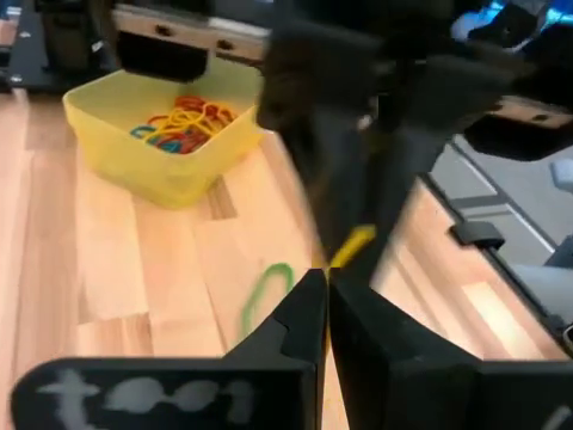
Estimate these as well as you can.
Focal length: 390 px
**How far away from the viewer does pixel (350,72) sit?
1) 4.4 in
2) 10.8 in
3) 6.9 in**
1) 4.4 in

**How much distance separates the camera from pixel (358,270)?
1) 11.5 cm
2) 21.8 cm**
1) 11.5 cm

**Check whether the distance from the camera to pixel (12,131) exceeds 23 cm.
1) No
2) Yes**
2) Yes

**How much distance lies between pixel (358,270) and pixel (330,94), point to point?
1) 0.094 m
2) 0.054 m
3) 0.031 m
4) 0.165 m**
2) 0.054 m

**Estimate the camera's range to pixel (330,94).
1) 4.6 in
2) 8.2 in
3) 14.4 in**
1) 4.6 in

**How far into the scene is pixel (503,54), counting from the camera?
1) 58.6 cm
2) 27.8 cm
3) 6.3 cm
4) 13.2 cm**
4) 13.2 cm

